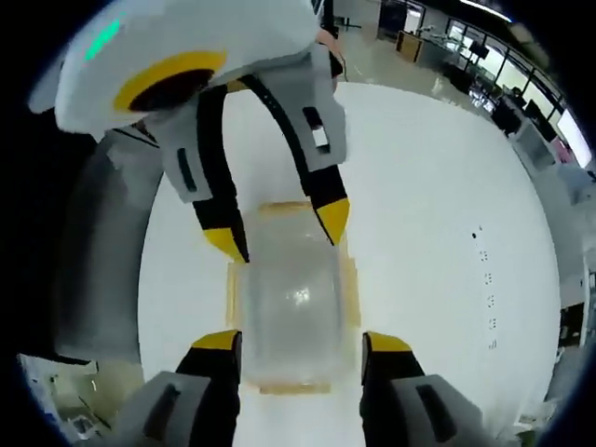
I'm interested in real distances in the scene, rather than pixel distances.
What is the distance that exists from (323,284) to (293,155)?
0.177m

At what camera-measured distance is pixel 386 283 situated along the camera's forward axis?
0.233 meters

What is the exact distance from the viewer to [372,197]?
0.279m

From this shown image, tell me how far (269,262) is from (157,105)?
0.215 meters

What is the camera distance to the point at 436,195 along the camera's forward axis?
27.9 cm

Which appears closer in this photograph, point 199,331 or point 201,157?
point 201,157

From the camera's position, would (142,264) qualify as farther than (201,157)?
Yes

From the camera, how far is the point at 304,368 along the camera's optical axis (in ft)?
0.660

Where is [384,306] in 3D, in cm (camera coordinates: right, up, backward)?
(10.8, -8.7, -22.3)

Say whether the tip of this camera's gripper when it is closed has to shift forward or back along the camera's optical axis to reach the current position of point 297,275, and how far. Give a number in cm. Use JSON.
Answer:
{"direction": "forward", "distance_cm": 11.5}

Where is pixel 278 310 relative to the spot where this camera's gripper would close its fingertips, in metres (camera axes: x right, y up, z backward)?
(-0.037, -0.033, -0.101)

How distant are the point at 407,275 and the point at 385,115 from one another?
1.192 feet

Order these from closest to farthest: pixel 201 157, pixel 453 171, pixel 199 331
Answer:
pixel 201 157, pixel 199 331, pixel 453 171

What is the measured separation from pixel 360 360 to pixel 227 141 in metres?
0.436

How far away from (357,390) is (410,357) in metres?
0.188

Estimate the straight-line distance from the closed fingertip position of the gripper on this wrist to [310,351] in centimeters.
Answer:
11.4

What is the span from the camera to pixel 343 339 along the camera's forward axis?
21.2cm

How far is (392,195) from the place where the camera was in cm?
28.0

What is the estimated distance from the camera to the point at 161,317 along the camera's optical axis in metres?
0.224

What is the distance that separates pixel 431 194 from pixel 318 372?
1.076 feet

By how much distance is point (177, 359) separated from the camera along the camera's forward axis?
20.1cm

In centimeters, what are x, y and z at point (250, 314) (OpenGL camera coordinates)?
(-6.1, -9.4, -22.7)

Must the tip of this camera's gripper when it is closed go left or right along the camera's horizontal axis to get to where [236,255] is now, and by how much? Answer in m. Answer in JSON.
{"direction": "left", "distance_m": 0.059}

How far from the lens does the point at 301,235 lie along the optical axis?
0.260m

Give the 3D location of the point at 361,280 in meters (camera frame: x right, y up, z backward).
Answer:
(0.079, -0.053, -0.237)

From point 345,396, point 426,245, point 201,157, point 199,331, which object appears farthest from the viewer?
point 426,245

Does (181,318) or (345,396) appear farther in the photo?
(181,318)
